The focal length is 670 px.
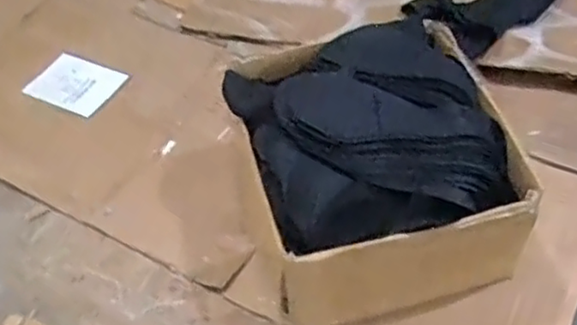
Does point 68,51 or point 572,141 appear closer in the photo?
point 572,141

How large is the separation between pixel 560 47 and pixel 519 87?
0.114m

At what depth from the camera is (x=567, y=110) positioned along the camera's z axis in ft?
2.992

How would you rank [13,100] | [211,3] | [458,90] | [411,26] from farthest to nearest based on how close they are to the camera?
[211,3], [13,100], [411,26], [458,90]

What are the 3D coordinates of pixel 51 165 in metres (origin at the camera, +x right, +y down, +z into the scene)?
(-0.328, 0.004, 0.932)

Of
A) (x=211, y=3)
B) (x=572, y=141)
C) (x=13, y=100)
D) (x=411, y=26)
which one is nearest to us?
(x=411, y=26)

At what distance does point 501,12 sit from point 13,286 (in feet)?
2.686

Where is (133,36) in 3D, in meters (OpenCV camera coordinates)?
(-0.257, -0.209, 1.118)

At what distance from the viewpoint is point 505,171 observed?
0.671 meters

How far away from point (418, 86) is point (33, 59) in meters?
0.692

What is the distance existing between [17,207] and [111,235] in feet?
0.480

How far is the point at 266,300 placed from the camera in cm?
78.0

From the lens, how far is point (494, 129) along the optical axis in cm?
68.6

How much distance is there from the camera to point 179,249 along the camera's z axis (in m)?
0.830

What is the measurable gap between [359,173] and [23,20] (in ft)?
2.658

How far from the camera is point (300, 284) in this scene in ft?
2.142

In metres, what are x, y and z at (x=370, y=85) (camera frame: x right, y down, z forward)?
(0.087, -0.082, 0.712)

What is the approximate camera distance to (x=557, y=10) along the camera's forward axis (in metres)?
1.073

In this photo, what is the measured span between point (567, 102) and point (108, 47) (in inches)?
27.80

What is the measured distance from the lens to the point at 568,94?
3.052 ft

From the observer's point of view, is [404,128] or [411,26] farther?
[411,26]

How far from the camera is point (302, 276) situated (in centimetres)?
64.2

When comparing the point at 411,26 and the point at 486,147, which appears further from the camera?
the point at 411,26
